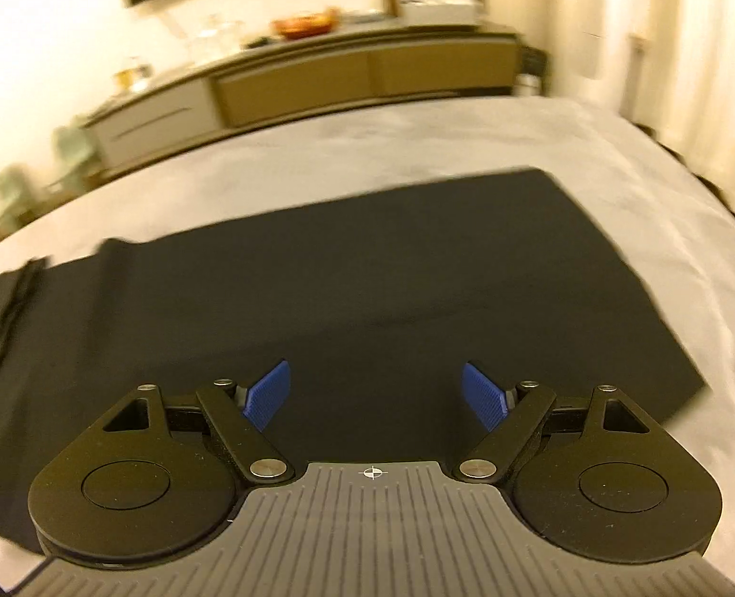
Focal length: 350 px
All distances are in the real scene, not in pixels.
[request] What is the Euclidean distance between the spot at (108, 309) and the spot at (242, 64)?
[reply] 1136 mm
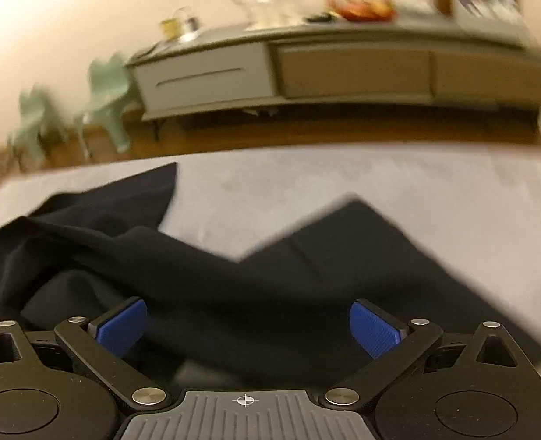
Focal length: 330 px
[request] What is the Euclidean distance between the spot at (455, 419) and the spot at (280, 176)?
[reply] 289 mm
